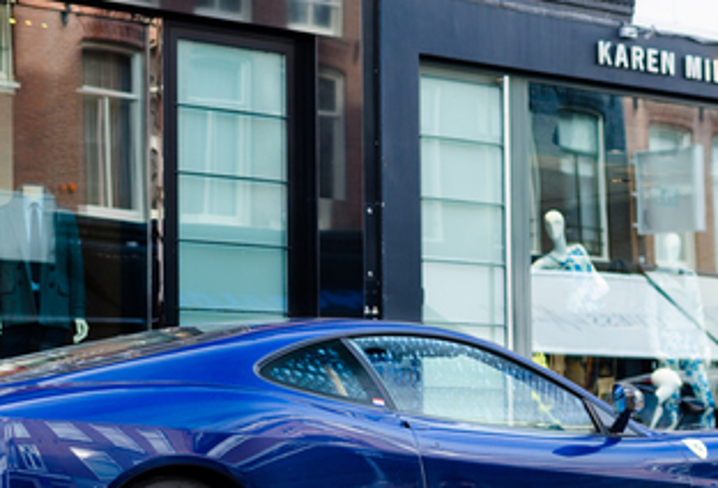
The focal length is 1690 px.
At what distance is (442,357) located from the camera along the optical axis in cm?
638

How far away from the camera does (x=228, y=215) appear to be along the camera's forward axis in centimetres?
1205

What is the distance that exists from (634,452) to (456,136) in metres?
6.83

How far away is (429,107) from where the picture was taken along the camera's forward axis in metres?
13.1

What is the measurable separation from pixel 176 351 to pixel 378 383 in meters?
0.80

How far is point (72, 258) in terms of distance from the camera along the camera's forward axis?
36.9 ft

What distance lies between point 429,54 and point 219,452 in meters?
7.88

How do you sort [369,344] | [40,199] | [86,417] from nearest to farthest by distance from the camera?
[86,417] → [369,344] → [40,199]

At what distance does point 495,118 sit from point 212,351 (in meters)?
8.07

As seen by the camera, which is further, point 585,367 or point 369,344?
point 585,367

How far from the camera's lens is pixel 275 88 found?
489 inches

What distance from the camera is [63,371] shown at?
5435 millimetres

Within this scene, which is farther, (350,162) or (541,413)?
(350,162)

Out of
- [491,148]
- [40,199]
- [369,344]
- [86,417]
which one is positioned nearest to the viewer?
[86,417]

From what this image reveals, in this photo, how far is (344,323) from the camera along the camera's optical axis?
6.19 meters

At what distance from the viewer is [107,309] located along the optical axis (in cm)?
1134

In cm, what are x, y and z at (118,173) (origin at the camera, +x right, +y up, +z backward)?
(-165, 48, -1156)

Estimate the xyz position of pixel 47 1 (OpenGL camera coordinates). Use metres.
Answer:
(-2.07, 1.62, -11.18)

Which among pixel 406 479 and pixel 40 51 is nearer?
pixel 406 479

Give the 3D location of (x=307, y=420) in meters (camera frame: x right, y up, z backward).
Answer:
(-0.18, -0.60, -5.70)

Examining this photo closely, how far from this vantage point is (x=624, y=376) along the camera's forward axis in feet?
46.1

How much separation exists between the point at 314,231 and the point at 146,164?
1387 millimetres

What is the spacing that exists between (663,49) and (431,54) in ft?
8.55
